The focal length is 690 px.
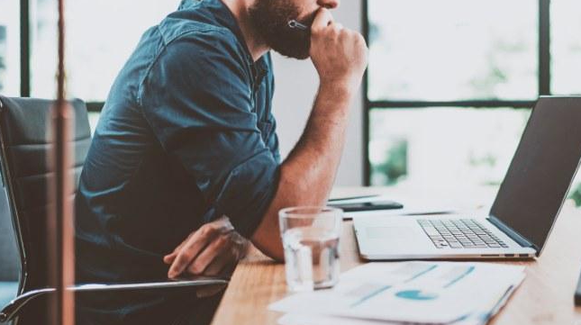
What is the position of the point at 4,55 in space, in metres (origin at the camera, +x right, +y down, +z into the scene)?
(-1.48, -0.56, 3.61)

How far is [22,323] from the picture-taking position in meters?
1.24

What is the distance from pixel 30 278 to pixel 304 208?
643mm

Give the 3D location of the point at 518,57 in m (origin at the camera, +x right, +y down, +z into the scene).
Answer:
(1.13, -0.52, 3.40)

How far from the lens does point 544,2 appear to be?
132 inches

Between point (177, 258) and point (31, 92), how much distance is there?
2.72m

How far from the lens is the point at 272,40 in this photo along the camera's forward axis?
1543 millimetres

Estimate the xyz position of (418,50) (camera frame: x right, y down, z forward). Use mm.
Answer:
(643, -561, 3453)

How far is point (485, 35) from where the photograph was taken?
3.42 metres

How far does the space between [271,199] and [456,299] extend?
445 millimetres

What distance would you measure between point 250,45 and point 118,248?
1.83ft

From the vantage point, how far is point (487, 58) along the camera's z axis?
342 cm

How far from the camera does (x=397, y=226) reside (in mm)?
1281

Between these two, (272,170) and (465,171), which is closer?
(272,170)

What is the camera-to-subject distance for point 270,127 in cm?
183

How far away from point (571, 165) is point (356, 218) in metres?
0.51

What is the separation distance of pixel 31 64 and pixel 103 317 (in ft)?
8.67

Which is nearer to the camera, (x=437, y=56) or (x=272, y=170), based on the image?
(x=272, y=170)

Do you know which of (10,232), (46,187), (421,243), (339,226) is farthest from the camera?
(10,232)

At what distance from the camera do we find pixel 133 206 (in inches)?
49.5

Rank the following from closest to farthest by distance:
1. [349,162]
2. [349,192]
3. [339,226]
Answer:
[339,226] → [349,192] → [349,162]

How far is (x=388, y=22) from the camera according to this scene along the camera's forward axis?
3.46m

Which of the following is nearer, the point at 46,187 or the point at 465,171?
the point at 46,187
